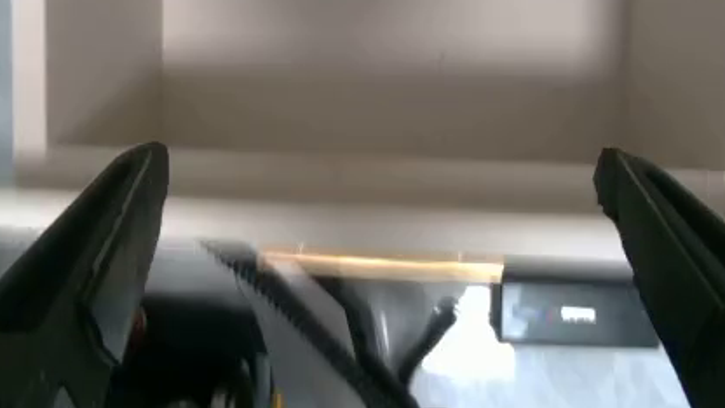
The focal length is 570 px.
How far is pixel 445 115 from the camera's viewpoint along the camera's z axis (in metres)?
0.414

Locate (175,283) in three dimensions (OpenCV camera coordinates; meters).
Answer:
(-0.203, 0.086, 0.614)

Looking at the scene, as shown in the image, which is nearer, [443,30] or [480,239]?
[480,239]

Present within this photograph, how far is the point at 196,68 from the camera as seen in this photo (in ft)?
1.378

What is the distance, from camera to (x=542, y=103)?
41.0 centimetres

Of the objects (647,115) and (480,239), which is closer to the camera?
(480,239)

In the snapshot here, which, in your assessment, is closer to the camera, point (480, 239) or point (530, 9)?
point (480, 239)

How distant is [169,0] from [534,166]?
29.1 centimetres

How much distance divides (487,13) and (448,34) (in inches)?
1.22

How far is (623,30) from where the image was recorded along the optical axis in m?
0.403

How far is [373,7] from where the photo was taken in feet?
1.355

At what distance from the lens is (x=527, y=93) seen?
1.345 ft

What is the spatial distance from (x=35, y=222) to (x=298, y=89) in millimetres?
210

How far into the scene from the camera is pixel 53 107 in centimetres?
29.2

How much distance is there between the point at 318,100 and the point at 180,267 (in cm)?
28.8

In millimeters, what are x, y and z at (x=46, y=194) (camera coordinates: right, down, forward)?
(-161, -5, 283)

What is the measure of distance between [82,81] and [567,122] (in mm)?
321

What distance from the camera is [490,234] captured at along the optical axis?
10.62 inches

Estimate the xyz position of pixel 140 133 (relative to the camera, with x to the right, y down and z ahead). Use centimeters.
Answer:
(-15.5, -4.9, 38.8)

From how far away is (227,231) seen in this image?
282mm

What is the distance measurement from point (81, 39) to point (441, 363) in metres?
0.700
